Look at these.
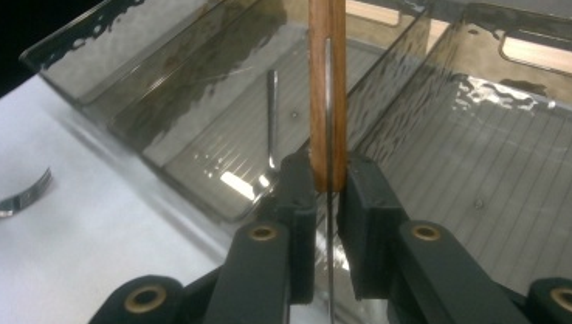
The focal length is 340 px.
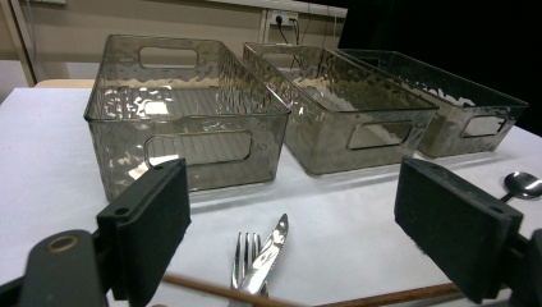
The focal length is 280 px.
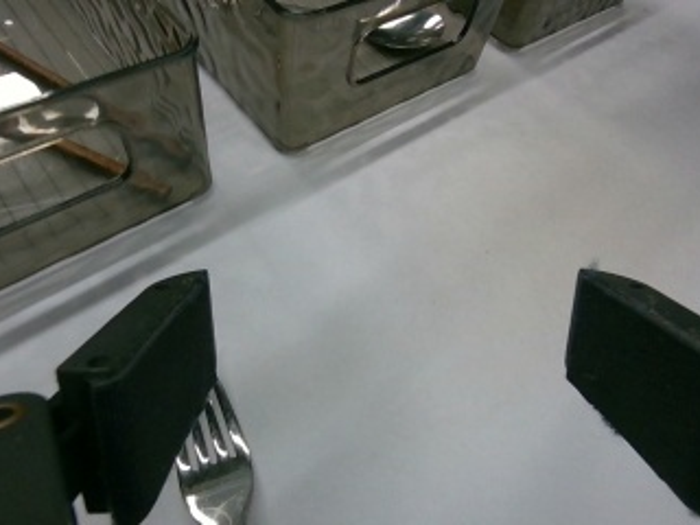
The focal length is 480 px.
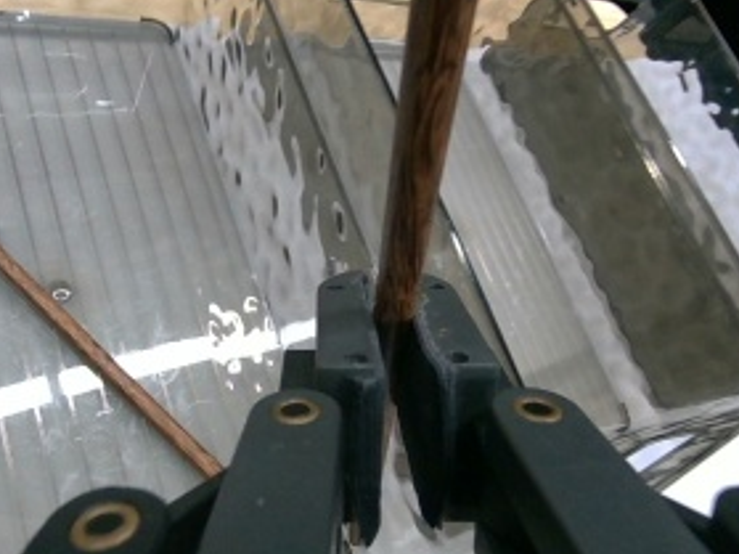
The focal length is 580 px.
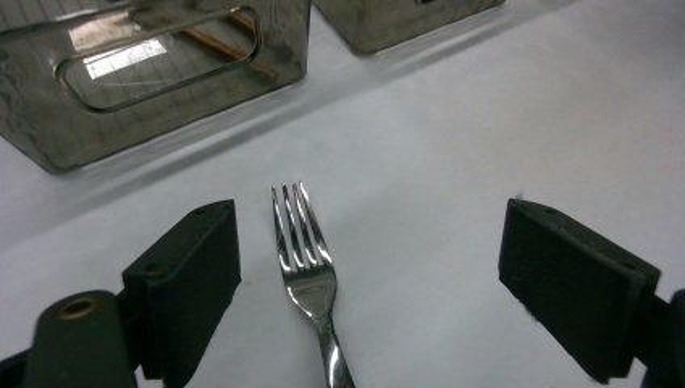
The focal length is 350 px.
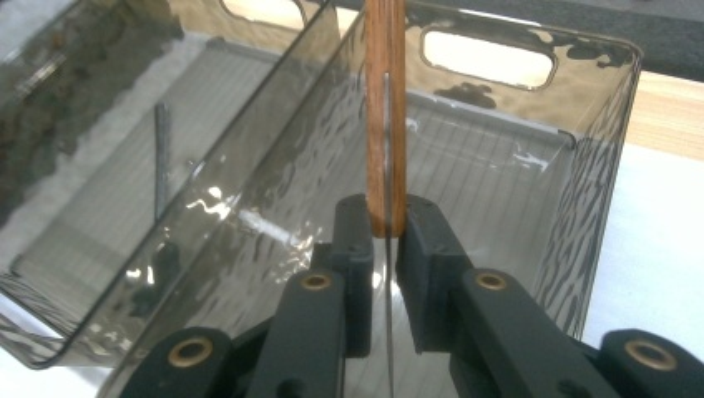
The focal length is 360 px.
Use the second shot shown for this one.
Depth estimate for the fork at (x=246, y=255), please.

194 mm.

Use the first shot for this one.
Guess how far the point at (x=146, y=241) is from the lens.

292 mm.

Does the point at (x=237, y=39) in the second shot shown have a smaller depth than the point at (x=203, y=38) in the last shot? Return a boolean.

False

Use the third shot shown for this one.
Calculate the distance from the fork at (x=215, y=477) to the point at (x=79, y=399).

110 mm.

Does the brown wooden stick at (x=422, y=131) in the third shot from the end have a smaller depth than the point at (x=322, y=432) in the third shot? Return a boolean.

True

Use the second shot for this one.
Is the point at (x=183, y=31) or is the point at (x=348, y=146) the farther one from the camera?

The point at (x=183, y=31).

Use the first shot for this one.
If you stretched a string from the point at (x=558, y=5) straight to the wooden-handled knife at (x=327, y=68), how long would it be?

444 mm.

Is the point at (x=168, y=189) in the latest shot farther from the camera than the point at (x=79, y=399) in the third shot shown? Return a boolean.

True

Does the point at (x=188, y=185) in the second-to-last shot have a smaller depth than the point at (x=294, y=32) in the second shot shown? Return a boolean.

True

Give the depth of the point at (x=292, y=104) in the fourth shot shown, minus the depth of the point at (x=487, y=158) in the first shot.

-74 mm.

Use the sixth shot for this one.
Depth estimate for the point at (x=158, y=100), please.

316 mm.

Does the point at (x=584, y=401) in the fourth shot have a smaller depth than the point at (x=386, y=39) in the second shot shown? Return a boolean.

True

